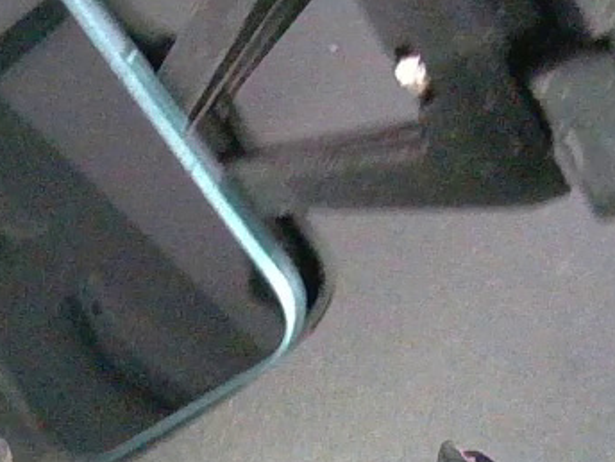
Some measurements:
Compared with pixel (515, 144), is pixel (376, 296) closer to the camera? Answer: No
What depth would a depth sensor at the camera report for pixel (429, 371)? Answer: About 22 cm
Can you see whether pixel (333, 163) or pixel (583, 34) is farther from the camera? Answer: Pixel (333, 163)
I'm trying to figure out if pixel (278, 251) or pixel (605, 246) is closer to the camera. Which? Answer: Pixel (278, 251)
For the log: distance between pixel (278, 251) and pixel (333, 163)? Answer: About 2 cm
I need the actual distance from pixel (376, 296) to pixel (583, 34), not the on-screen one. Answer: About 15 cm
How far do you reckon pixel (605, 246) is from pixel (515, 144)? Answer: About 20 cm
